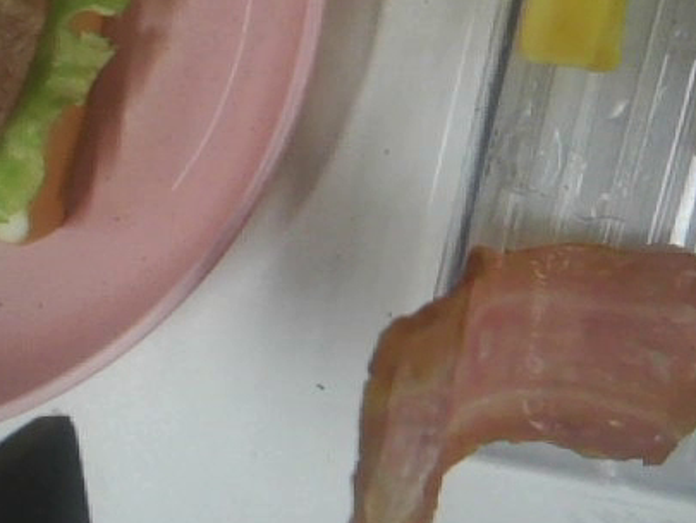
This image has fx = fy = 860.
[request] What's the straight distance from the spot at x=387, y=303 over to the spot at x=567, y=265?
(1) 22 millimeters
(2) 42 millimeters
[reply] 2
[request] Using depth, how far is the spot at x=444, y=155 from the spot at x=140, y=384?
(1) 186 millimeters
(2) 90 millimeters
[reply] 2
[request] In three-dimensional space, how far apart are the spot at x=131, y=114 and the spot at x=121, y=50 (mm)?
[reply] 13 millimeters
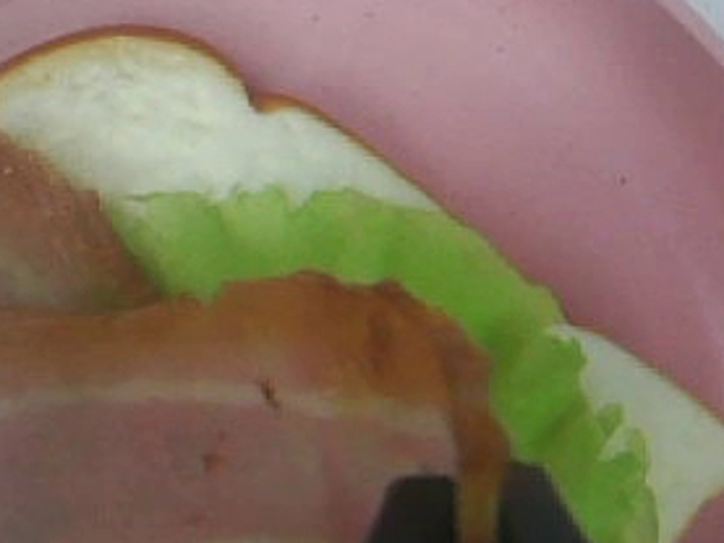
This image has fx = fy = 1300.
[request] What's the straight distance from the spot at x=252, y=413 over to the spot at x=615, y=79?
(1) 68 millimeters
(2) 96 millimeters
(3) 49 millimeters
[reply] 2
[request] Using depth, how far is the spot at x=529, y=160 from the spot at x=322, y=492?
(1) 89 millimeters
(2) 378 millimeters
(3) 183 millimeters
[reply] 1
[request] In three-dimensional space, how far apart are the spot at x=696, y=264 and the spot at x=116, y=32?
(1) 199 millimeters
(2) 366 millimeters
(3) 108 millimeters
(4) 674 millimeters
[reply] 3
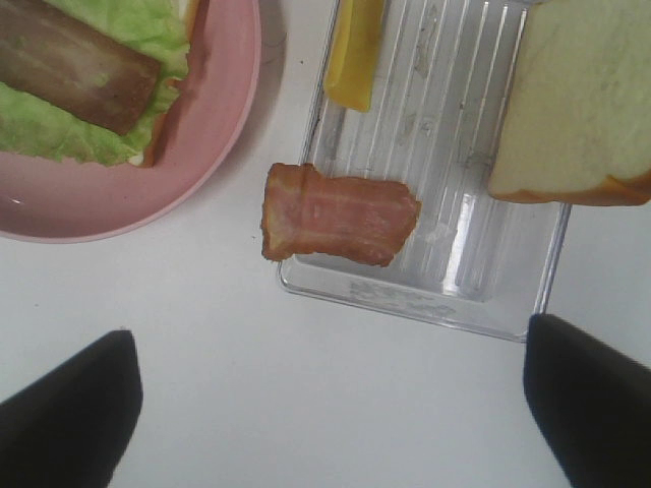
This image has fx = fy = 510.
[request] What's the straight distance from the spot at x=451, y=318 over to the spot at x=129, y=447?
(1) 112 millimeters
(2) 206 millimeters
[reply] 2
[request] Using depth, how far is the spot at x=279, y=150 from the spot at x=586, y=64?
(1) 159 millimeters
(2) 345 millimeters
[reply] 1
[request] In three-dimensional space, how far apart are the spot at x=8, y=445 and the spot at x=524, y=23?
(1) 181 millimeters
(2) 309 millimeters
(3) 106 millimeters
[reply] 2
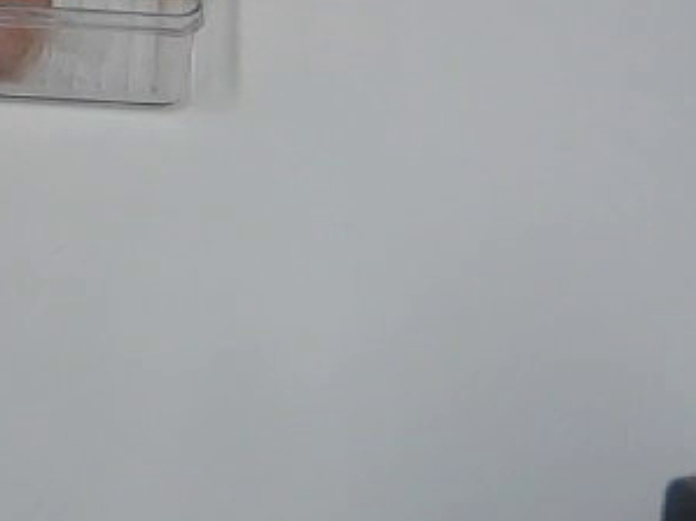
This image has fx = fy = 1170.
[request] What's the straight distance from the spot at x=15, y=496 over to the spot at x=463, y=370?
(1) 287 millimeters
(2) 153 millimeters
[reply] 2
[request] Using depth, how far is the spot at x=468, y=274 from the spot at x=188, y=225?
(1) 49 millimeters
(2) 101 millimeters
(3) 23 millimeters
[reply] 2
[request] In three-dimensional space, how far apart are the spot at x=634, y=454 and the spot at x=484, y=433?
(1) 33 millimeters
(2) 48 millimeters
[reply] 2
